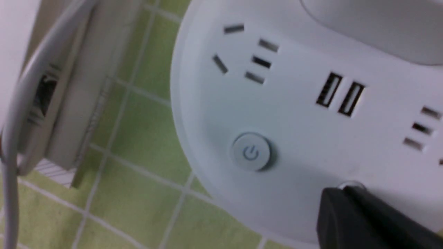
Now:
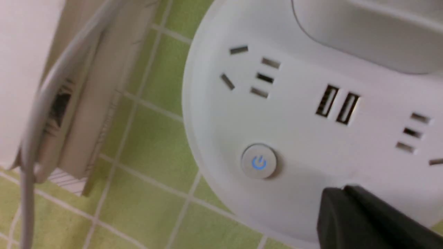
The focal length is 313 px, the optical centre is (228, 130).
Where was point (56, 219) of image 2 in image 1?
[46, 210]
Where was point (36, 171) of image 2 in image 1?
[19, 163]
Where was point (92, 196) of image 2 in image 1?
[82, 188]
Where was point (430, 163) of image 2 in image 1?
[439, 162]
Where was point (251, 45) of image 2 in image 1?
[247, 24]
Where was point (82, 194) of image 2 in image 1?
[71, 186]
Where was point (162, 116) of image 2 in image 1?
[154, 104]
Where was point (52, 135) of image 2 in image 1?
[37, 124]
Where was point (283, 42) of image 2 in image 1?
[282, 23]
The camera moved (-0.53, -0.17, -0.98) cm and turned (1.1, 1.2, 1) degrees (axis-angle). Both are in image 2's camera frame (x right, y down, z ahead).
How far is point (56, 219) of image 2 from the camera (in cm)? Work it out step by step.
Same point in image 1: (46, 210)
Lens distortion: small
With the camera's turn undone = (46, 210) rotated by (-1.1, -1.2, -1) degrees = (38, 221)
Parallax in x = 38 − 56 = -18 px
Pixels from centre = 38 − 228 = -190 px
Depth = (focal length × move right − pixels from centre × move ahead) / parallax = (313 × (-0.53) − (-190) × (-0.98)) / (-18) = (-165.89 − 186.2) / (-18) = -352.09 / (-18) = 19.6 cm
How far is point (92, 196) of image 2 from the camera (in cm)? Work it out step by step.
Same point in image 1: (82, 188)
Lens distortion: small
With the camera's turn undone = (82, 188) rotated by (-1.1, -1.2, -1) degrees = (74, 197)
Parallax in x = 74 − 92 = -18 px
Pixels from centre = 74 − 228 = -154 px
Depth = (focal length × move right − pixels from centre × move ahead) / parallax = (313 × (-0.53) − (-154) × (-0.98)) / (-18) = (-165.89 − 150.92) / (-18) = -316.81 / (-18) = 17.6 cm
